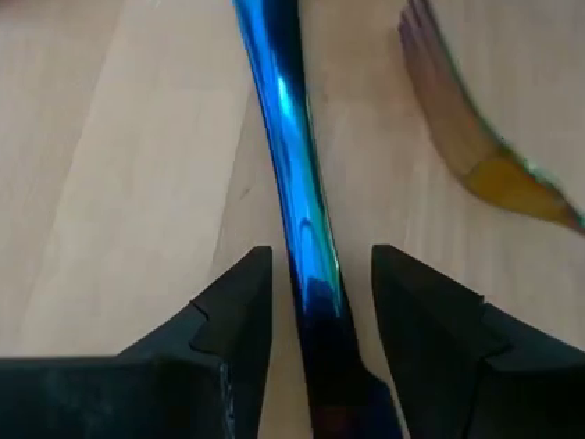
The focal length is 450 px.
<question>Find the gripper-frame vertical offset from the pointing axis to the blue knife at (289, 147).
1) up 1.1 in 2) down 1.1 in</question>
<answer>1</answer>
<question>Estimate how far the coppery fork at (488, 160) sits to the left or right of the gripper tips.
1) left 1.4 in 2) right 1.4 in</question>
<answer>2</answer>
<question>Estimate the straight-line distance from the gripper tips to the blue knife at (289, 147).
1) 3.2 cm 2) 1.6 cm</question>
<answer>1</answer>
